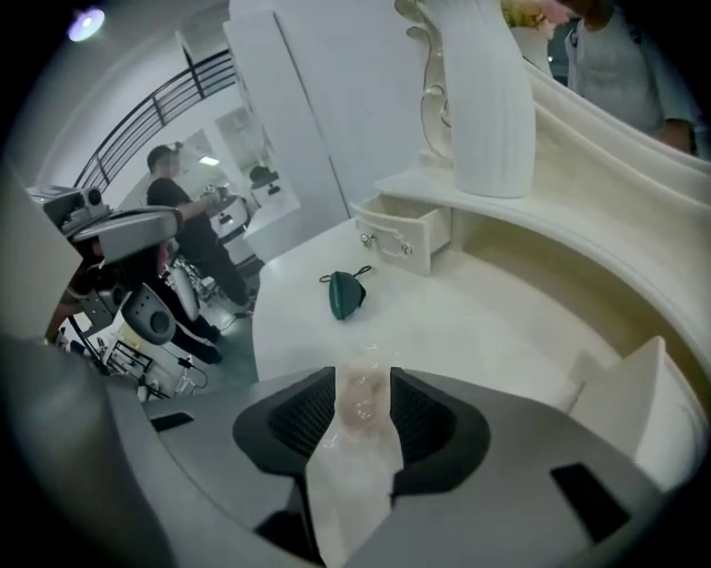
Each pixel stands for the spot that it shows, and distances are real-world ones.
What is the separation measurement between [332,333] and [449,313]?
132mm

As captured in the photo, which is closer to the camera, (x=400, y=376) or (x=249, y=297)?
(x=400, y=376)

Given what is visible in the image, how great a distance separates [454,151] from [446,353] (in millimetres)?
219

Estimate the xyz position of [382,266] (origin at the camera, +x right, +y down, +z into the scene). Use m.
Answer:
(0.035, -0.029, 0.250)

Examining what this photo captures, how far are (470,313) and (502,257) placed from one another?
11.4 cm

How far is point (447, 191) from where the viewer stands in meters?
0.176

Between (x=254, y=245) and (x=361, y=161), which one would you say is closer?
(x=361, y=161)

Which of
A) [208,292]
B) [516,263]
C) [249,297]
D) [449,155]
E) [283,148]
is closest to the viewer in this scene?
[516,263]

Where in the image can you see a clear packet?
(362, 399)

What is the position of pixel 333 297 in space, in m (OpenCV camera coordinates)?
(-0.030, 0.014, 0.193)

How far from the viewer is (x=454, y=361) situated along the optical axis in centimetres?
13.0

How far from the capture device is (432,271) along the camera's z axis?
8.41 inches

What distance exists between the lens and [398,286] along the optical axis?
8.41 inches

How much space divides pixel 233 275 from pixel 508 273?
163.4cm

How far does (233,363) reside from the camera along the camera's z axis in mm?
1152

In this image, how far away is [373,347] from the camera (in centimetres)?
16.4

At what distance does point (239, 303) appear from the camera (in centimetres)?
134.6

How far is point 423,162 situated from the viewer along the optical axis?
0.285 meters
